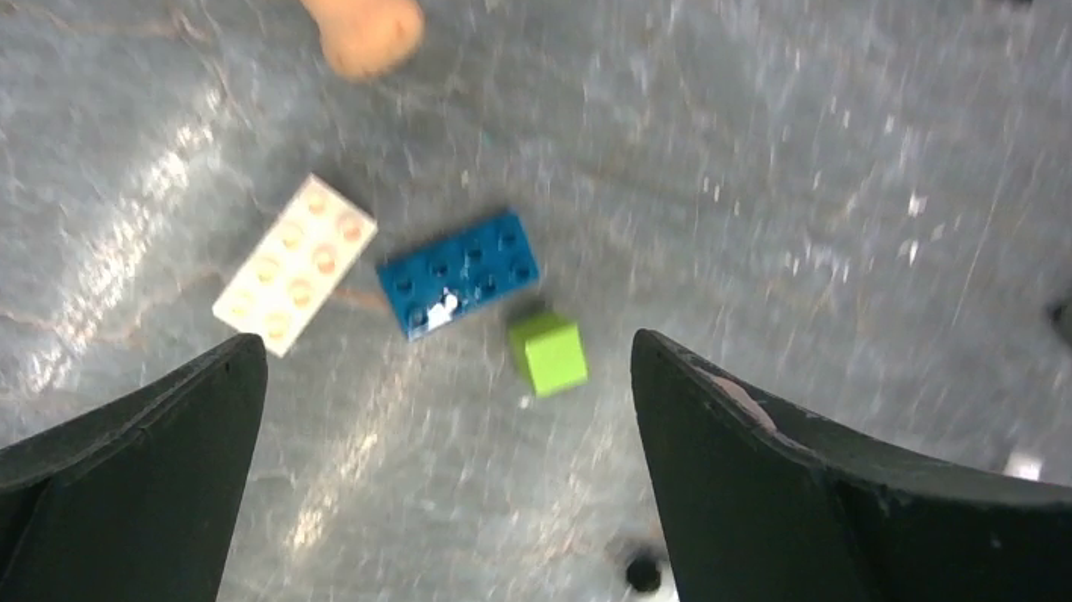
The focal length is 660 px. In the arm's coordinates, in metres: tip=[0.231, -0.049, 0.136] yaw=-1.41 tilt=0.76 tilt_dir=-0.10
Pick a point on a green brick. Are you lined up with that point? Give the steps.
Green brick: pixel (544, 336)
Where the gripper would land if lowered vertically: (376, 267)
Gap right in the picture ≈ 0.067 m
Gap up in the picture ≈ -0.029 m
Picture right, in the arm's axes = (cos(yaw), sin(yaw)) = (cos(-1.41), sin(-1.41)) = (0.160, -0.987)
Picture up, in the arm's axes = (-sin(yaw), cos(yaw)) = (0.987, 0.160)
Move = gap right · picture right + gap up · picture up = 0.067 · (0.160, -0.987) + (-0.029) · (0.987, 0.160) = (-0.018, -0.071) m
Target = tip + move = (0.231, -0.049) + (-0.018, -0.071) = (0.213, -0.120) m
Distance to move = √((-0.018)² + (-0.071)²) = 0.073 m
Lined up (within 0.02 m)? 0.073 ≥ 0.02, so no
